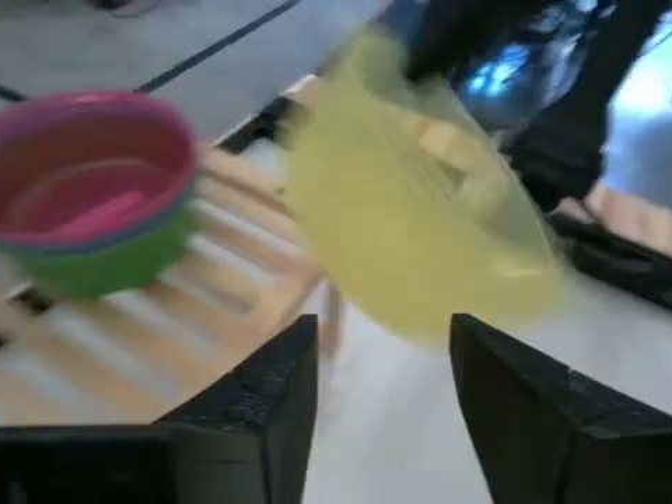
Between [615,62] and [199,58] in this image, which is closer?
[615,62]

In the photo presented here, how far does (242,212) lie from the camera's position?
0.990 ft

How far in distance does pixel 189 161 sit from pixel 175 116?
0.035 meters

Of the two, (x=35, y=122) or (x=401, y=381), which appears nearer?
(x=35, y=122)

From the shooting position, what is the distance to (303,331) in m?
0.095

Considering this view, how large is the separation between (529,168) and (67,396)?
0.394 m

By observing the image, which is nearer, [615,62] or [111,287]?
[111,287]

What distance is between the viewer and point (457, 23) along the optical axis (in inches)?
6.85

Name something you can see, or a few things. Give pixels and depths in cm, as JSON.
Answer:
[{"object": "magenta bowl", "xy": [76, 160], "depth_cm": 27.1}]

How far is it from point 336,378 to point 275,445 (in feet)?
1.228

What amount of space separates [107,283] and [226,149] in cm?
39.1

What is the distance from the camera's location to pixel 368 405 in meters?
0.410

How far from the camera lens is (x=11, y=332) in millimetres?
232

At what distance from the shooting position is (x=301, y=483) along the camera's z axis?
0.085 metres

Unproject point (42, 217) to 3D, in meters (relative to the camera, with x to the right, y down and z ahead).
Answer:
(-0.168, -0.020, 0.262)

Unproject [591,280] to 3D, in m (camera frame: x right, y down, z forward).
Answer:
(0.307, 0.035, 0.536)

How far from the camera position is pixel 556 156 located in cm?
40.5

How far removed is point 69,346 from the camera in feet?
0.754
